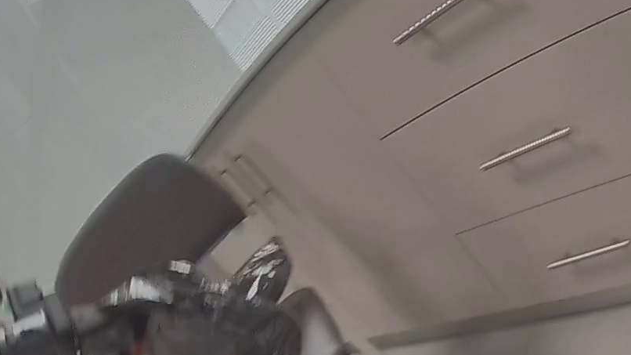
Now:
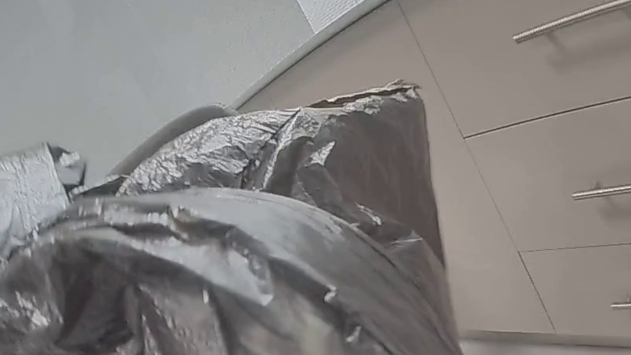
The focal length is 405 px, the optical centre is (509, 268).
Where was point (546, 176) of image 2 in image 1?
[457, 158]
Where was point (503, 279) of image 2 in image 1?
[450, 266]
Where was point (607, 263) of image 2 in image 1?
[534, 227]
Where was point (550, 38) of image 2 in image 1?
[425, 34]
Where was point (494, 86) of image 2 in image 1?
[393, 88]
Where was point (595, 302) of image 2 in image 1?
[535, 269]
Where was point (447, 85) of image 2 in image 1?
[356, 97]
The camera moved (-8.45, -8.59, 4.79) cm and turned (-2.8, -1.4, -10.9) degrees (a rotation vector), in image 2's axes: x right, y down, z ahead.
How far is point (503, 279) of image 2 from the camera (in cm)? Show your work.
Same point in image 1: (450, 266)
Lens distortion: small
Without the rotation = (450, 266) rotated by (2.8, 1.4, 10.9) degrees = (463, 236)
Disparity in y = 236 − 279 = -43 px
Pixels from centre = 236 − 268 = -32 px
Depth = (focal length × move down − pixels from centre × move ahead) ÷ disparity = (405 × (-8.59) − (-32) × 4.79) ÷ (-43) = (-3478.95 − (-153.28)) ÷ (-43) = -3325.67 ÷ (-43) = 77.3 cm
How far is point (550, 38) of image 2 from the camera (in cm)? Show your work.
Same point in image 1: (425, 34)
Lens distortion: too large to triangulate
Depth by eye ≈ 43.9 cm
